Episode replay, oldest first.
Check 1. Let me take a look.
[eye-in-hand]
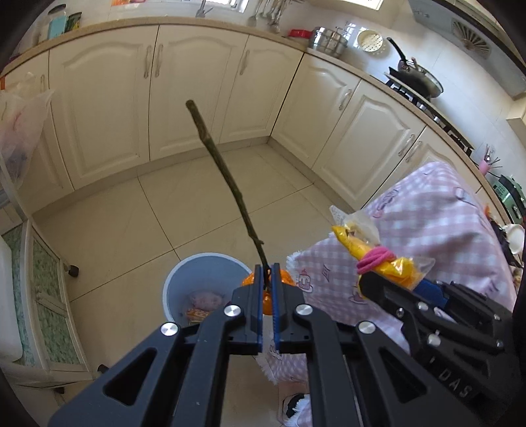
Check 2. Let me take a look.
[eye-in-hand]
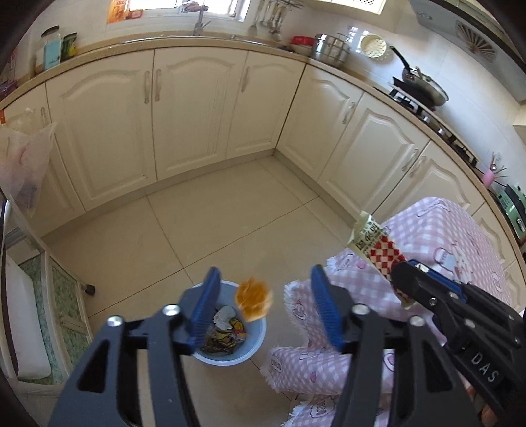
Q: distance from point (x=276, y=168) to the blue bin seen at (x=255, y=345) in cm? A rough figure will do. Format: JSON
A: {"value_cm": 116}
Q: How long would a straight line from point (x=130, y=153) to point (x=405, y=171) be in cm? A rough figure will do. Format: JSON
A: {"value_cm": 129}
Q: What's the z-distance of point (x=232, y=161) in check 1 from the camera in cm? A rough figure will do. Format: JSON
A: {"value_cm": 118}
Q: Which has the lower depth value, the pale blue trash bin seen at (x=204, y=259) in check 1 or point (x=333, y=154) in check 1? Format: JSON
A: {"value": "pale blue trash bin seen at (x=204, y=259) in check 1"}
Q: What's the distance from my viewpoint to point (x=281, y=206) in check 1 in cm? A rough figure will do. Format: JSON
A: {"value_cm": 108}
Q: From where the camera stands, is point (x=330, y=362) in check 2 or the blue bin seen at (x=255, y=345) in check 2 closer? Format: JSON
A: {"value": "point (x=330, y=362) in check 2"}
